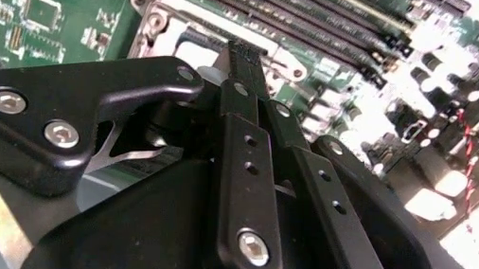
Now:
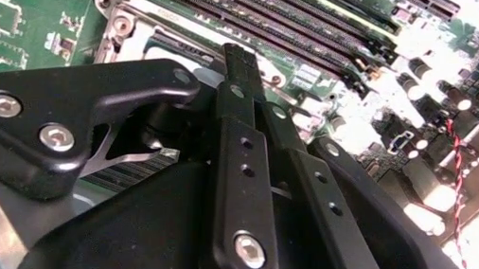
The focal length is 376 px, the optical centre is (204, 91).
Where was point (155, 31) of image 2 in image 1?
[187, 27]
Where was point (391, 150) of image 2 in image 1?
[405, 138]
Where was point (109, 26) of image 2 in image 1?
[143, 23]
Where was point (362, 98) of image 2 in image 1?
[378, 89]
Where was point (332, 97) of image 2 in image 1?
[350, 89]
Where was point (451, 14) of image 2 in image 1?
[462, 11]
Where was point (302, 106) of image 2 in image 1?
[322, 97]
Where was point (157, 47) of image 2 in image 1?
[188, 42]
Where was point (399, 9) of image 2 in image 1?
[414, 7]
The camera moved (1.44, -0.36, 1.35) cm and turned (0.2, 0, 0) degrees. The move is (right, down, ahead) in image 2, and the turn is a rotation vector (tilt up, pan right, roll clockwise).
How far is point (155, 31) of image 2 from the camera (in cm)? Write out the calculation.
In image 1: (187, 27)
Lens distortion: small
Corrected for the turn = (187, 27) rotated by (-0.2, 0, 0) degrees = (187, 28)
Parallax in x = 187 - 155 = 32 px
Pixels from centre = 187 - 204 = -17 px
Depth = (focal length * move right - pixels from centre * move ahead) / parallax = (376 * 1.44 - (-17) * 1.35) / 32 = (541.44 - (-22.95)) / 32 = 564.39 / 32 = 17.6 cm
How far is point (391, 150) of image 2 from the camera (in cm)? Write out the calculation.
In image 1: (405, 138)
Lens distortion: small
Corrected for the turn = (405, 138) rotated by (-0.2, 0, 0) degrees = (405, 139)
Parallax in x = 405 - 391 = 14 px
Pixels from centre = 405 - 204 = 201 px
Depth = (focal length * move right - pixels from centre * move ahead) / parallax = (376 * 1.44 - 201 * 1.35) / 14 = (541.44 - 271.35) / 14 = 270.09 / 14 = 19.3 cm
